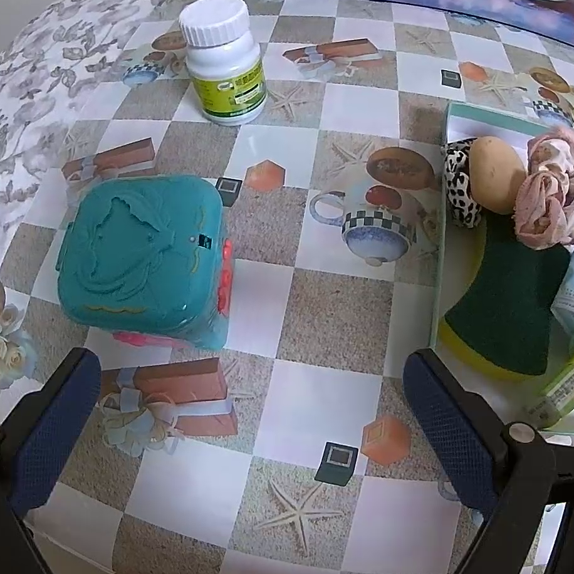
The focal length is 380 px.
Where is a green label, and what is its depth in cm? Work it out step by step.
Location: (225, 98)
Edge pixels: (200, 100), (264, 85)
Size in pixels = sqrt((264 - 200)^2 + (100 - 85)^2) = 66 px
True size: about 5.2 cm
Depth = focal length * true size / size in pixels = 380 * 5.2 / 66 = 29.9 cm
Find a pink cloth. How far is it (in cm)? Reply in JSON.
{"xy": [556, 192], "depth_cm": 17.5}
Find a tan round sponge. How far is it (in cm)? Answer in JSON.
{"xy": [496, 166], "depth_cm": 19.2}
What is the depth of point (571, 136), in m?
0.181
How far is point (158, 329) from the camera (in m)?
0.163
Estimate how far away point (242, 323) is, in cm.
23.9
